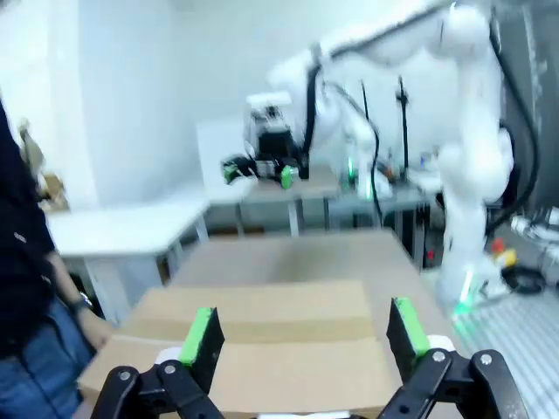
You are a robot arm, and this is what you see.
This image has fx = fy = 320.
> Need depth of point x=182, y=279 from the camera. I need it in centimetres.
It's 74.2 cm away.
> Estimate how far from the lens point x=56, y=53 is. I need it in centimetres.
Depth: 147.3 cm.
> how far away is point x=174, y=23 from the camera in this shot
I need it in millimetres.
Point x=174, y=23 sits about 2586 mm away.
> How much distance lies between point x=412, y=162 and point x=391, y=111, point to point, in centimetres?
About 57.9 cm, straight-line.
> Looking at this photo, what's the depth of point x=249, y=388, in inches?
Estimated at 11.4 in.
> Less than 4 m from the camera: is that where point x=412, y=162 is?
Yes
